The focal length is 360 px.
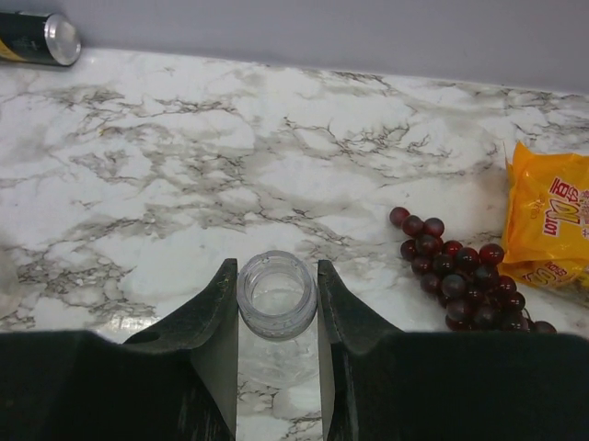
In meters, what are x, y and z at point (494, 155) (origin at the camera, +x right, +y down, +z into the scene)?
(0.228, -0.077, 0.413)

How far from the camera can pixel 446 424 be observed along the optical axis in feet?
0.10

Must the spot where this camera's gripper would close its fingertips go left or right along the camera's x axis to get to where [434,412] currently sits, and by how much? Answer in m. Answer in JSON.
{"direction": "right", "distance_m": 0.017}

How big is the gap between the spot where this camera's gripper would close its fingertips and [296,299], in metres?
0.02

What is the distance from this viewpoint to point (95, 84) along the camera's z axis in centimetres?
45.6

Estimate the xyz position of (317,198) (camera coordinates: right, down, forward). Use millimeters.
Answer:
(22, -26, 397)

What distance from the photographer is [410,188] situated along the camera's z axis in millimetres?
400

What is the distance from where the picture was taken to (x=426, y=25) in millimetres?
392

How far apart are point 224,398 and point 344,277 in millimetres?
291

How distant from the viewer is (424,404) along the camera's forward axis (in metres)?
0.03

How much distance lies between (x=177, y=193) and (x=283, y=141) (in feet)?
0.44

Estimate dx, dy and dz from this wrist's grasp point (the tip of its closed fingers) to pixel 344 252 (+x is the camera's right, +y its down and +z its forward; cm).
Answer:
(5.6, 1.1, 22.7)

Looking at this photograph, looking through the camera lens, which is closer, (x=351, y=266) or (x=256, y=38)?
(x=351, y=266)

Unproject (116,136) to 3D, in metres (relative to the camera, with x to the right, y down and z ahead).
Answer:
(-0.216, -0.103, 0.429)

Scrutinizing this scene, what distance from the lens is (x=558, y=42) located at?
15.41 inches

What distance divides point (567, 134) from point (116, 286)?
1.755 feet

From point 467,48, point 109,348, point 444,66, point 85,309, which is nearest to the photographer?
point 109,348

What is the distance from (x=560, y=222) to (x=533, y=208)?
1.07 inches

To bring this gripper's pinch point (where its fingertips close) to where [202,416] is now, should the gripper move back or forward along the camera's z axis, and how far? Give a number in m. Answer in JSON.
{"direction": "back", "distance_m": 0.082}

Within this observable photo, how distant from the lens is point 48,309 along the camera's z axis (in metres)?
0.36

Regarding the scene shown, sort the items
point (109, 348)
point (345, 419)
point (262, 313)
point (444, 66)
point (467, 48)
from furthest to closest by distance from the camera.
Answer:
point (444, 66) → point (467, 48) → point (262, 313) → point (345, 419) → point (109, 348)

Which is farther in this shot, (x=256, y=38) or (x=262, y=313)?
(x=256, y=38)

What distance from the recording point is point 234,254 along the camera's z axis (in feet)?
1.24

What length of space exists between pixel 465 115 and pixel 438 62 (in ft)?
0.24

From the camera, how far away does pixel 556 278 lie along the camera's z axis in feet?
1.04

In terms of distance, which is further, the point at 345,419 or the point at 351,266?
the point at 351,266

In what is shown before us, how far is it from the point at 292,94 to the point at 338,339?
417 millimetres
